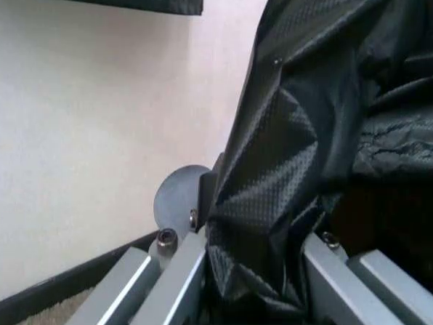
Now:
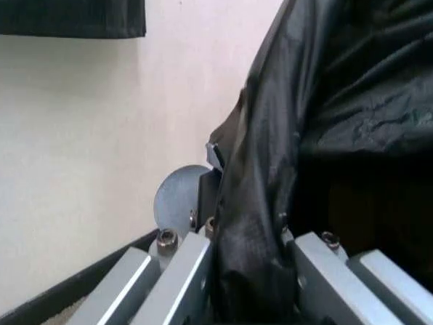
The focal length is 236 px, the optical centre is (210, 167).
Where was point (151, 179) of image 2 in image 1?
[188, 163]
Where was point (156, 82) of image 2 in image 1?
[204, 65]
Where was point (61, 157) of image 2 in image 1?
[108, 129]
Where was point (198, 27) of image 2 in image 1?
[251, 12]
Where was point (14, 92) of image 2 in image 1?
[72, 59]
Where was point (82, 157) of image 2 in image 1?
[127, 132]
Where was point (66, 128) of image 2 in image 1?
[115, 101]
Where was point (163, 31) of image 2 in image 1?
[216, 13]
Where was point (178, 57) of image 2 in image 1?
[228, 42]
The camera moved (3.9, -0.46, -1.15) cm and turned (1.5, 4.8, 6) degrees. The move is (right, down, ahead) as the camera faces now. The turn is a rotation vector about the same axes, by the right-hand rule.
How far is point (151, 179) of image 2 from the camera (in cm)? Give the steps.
Match in image 1: (188, 163)
Lens distortion: small
With the camera's turn undone = (188, 163) rotated by (-1.5, -4.8, -6) degrees = (168, 173)
Shift in x = 168 − 151 = 17 px
Pixels from centre = 168 − 210 = -42 px
Depth = (focal length × move right − pixels from centre × move ahead) / shift = (236 × 3.9 − (-42) × (-1.15)) / 17 = (920.4 − 48.3) / 17 = 872.1 / 17 = 51.3 cm
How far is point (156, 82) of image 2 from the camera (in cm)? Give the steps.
Match in image 1: (204, 65)
Lens distortion: small, but non-square pixels can throw off triangulation
Depth by eye ≈ 43.4 cm
